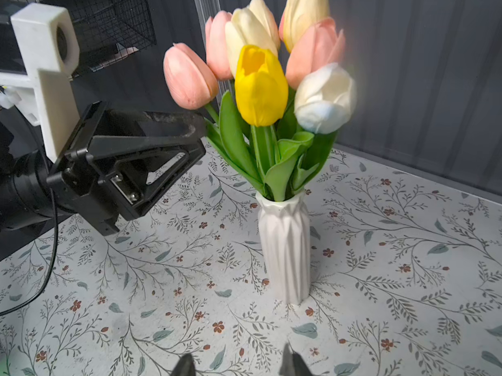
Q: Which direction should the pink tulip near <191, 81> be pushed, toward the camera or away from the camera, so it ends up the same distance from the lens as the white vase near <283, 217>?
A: away from the camera
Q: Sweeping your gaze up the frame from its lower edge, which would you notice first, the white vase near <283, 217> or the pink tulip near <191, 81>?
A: the white vase
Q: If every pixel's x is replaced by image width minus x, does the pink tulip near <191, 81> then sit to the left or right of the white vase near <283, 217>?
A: right
